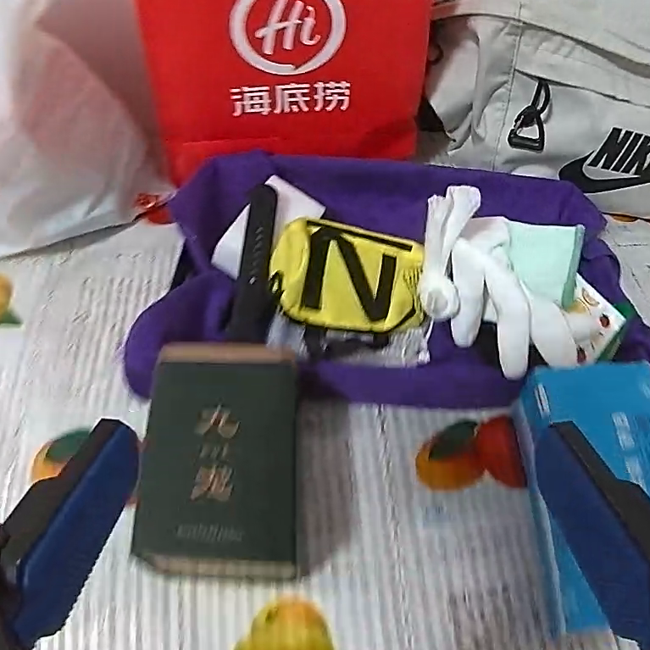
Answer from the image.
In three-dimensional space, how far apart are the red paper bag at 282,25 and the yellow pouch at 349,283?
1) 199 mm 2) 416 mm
1

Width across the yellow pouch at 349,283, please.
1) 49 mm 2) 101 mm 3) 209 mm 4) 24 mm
2

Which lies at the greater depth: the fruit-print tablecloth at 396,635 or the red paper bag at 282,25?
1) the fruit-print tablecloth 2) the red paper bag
2

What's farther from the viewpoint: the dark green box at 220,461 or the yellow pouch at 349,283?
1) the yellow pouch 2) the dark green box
1

